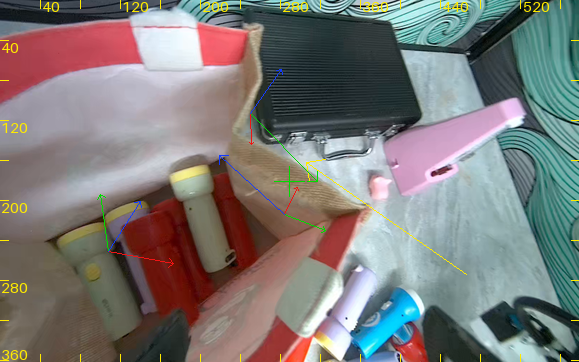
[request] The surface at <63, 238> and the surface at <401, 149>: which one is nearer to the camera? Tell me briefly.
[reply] the surface at <63, 238>
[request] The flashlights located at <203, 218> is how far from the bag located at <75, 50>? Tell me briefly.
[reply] About 19.0 cm apart.
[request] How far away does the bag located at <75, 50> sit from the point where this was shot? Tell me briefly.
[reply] 15.1 cm or so.
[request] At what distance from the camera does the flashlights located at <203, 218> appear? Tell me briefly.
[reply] Estimated at 30.0 cm.
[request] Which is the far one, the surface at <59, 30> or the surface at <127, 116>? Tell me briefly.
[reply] Probably the surface at <127, 116>.
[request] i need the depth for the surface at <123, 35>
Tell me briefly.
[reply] 15.6 cm or so.
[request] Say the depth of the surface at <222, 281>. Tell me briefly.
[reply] 31.8 cm, roughly.
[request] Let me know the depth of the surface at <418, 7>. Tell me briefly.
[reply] That's 50.2 cm.
